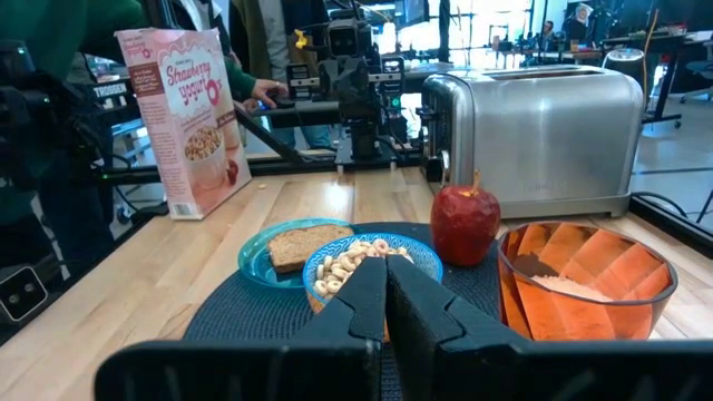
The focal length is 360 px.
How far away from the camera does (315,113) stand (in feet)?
3.83

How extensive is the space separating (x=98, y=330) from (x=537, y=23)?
18.378ft

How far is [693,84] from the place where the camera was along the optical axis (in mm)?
4587

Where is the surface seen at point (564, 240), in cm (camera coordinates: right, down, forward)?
(14.5, 2.5, 24.7)

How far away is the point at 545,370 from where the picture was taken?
0.04 m

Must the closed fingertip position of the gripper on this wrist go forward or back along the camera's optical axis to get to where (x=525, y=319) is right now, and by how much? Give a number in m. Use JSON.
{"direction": "forward", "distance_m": 0.100}

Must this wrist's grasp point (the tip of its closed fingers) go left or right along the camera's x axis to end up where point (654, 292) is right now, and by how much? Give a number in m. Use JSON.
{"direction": "right", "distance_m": 0.156}

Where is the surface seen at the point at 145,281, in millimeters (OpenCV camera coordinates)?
(-246, 92, 424)

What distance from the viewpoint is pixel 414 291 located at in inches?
3.10

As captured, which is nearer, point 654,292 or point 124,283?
point 654,292

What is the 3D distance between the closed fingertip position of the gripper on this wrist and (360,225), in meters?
0.41

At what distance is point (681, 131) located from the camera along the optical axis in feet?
12.84

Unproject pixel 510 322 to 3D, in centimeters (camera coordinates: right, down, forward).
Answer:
(9.8, 7.4, 22.3)

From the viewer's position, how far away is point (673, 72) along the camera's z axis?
13.590 ft

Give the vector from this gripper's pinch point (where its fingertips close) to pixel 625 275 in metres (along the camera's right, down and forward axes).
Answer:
(0.160, 0.027, 0.115)

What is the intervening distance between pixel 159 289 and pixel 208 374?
16.89 inches

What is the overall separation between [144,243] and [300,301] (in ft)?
0.95

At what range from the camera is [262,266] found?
42.4 centimetres

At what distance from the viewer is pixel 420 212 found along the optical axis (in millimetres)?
547

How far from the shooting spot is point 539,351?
0.04m

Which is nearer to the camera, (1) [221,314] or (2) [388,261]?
(2) [388,261]

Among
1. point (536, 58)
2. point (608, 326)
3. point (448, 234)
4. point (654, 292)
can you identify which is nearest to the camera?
point (608, 326)

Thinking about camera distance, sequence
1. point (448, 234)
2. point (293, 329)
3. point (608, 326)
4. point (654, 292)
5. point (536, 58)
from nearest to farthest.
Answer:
point (608, 326) → point (654, 292) → point (293, 329) → point (448, 234) → point (536, 58)

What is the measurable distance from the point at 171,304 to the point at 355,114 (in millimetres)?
479

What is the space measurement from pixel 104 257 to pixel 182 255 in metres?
0.11

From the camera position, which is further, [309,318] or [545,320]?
[309,318]

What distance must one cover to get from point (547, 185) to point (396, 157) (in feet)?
1.08
